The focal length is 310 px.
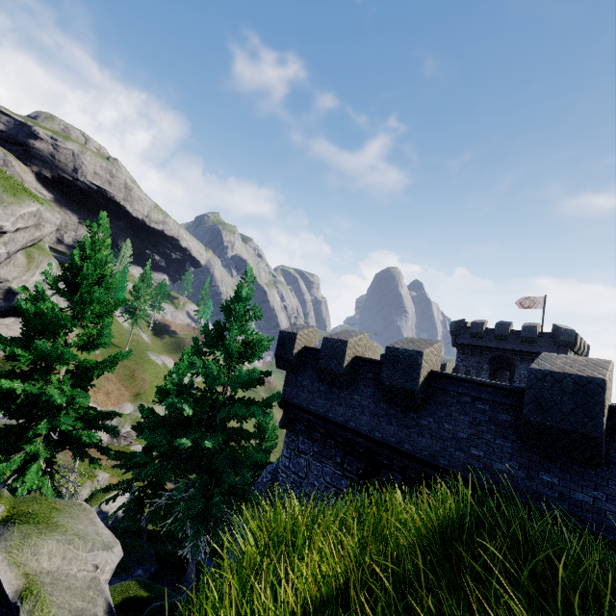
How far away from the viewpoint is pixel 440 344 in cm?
995

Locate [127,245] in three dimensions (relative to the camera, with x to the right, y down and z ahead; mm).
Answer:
(-44934, -15457, 76688)

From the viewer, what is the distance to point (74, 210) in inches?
2749

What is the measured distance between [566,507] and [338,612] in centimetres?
725

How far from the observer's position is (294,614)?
258 cm

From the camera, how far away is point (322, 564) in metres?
2.97

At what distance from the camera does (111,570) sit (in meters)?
4.40

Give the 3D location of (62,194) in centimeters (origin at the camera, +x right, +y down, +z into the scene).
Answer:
(-5330, -2451, 6675)

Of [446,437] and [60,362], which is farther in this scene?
[60,362]

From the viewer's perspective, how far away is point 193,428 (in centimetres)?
1178

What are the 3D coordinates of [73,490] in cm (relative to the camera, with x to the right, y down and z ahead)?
(-1657, 1290, 2178)

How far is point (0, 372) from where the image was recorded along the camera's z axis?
10422mm

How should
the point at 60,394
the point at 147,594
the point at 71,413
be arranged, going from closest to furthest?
1. the point at 147,594
2. the point at 60,394
3. the point at 71,413

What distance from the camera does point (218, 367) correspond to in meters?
12.6

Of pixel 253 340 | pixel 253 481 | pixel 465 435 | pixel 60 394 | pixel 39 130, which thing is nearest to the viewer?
pixel 465 435

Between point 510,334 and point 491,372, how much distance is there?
5057mm

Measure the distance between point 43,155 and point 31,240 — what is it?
3926cm

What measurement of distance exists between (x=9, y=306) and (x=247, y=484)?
4153 centimetres

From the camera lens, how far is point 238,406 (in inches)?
438

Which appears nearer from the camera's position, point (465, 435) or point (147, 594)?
point (147, 594)

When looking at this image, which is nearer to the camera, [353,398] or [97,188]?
[353,398]

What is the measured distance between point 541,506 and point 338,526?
21.0 feet

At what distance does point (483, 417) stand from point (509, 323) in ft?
100
